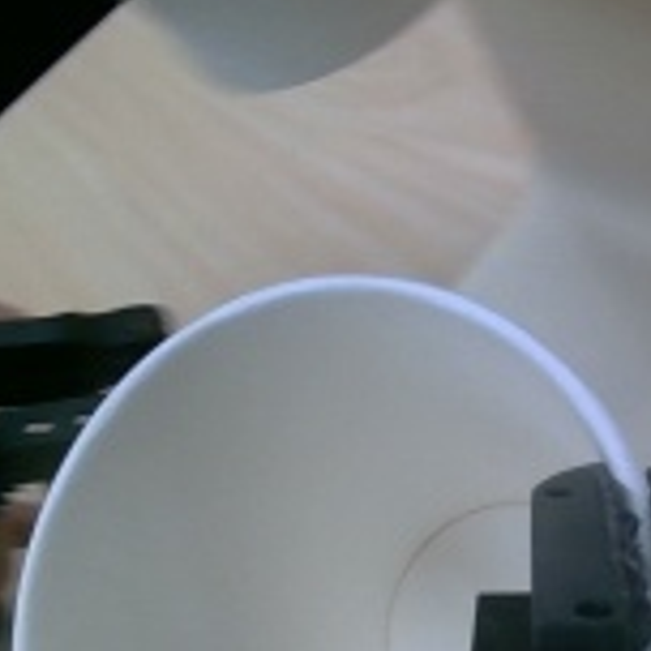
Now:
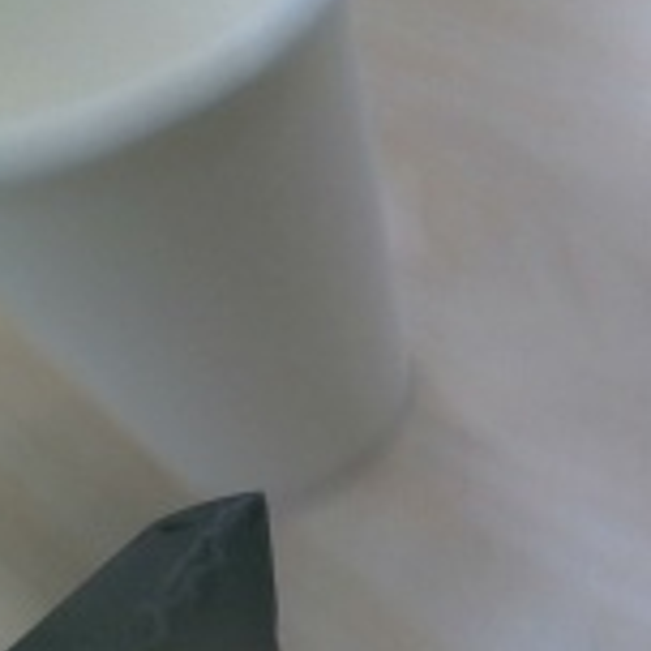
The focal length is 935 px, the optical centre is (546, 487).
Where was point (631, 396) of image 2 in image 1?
out of view
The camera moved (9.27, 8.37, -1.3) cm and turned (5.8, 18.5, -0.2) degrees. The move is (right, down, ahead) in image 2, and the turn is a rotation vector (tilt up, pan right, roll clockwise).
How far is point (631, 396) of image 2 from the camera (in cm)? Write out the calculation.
Match in image 1: out of view, so can't triangulate
Depth ≈ 19.2 cm
